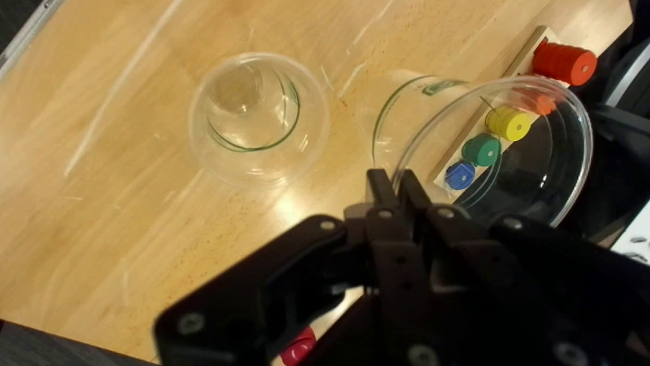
Q: Guess how far point column 153, row 145 is from the lens. Report lengths in inches. Answer in JSON.
A: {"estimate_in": 13.9}
Q: how far apart point column 153, row 145 and point column 342, row 130
Report lengths in inches. Answer in JSON.
A: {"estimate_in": 7.4}
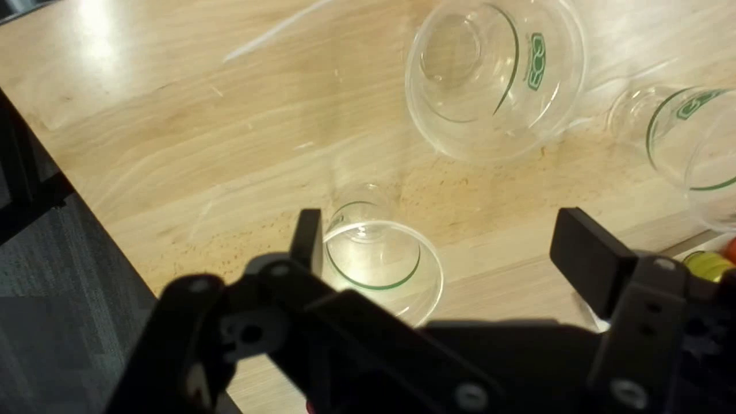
Q: Guess how far the disc-side tumbler at pixel column 678, row 144 is from the lens. Report lengths in inches. Answer in JSON.
A: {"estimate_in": 10.7}
Q: how far apart the radish-side tumbler at pixel column 379, row 262 and the rail-side tumbler at pixel column 494, row 81
Report lengths in inches. Answer in JSON.
A: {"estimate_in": 7.2}
